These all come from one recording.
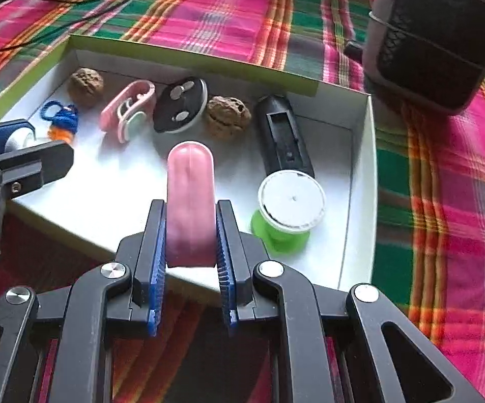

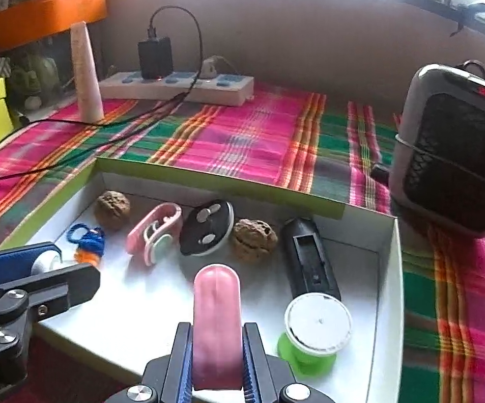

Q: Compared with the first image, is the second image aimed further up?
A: yes
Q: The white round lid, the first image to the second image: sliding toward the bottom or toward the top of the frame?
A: toward the bottom
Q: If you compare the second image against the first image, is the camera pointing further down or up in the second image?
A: up
